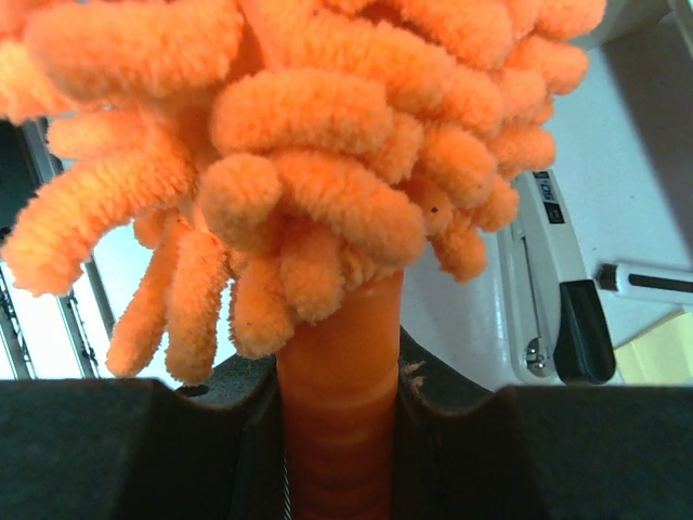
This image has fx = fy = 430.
[request] The marker @ (650,284) and the thin orange handle @ (338,401): which is further from the camera?
[reply] the marker
[request] What's the 3D distance the marker @ (650,284) to the stapler @ (552,271)?
[reply] 4.9 inches
[request] Distance between the thin orange handle @ (338,401) and the spot at (234,62) please
[reply] 2.2 inches
[request] Who is nearer to the camera, the spot at (365,388) or the spot at (41,29)?
[reply] the spot at (41,29)
